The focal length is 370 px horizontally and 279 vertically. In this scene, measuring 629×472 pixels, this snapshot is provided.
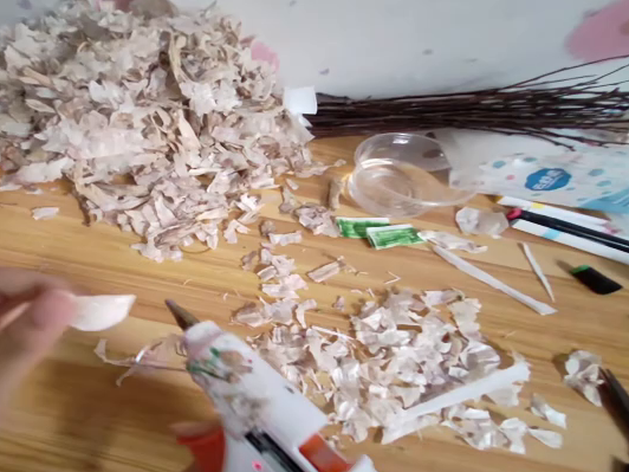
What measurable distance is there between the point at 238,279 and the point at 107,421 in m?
0.17

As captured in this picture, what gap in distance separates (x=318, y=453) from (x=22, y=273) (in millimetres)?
138

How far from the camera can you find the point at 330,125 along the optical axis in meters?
0.47

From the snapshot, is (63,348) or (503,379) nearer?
(63,348)

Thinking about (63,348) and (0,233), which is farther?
(0,233)

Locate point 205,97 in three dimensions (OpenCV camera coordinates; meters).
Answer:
(-0.102, -0.171, 0.348)

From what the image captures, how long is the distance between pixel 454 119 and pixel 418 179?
76 mm

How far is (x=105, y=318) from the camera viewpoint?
115 millimetres

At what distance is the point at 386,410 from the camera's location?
0.28 meters

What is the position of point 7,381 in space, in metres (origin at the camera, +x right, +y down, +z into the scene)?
(-0.094, 0.061, 0.091)

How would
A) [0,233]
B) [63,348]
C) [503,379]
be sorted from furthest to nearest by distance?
[503,379], [0,233], [63,348]

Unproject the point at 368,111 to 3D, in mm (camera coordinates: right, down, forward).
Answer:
(50, -177, 456)

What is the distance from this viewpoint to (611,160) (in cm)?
44.0

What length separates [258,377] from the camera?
0.14m

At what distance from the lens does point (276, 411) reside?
0.432 ft

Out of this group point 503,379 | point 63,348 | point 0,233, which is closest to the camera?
point 63,348

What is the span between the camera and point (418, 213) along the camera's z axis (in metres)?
0.42

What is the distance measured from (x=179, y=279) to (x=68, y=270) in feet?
0.30

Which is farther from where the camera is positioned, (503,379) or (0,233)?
(503,379)

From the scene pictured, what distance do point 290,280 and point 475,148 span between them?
0.25m

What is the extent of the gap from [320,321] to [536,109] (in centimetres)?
33.5

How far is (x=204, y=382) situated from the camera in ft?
0.46

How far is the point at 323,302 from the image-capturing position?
0.33 metres
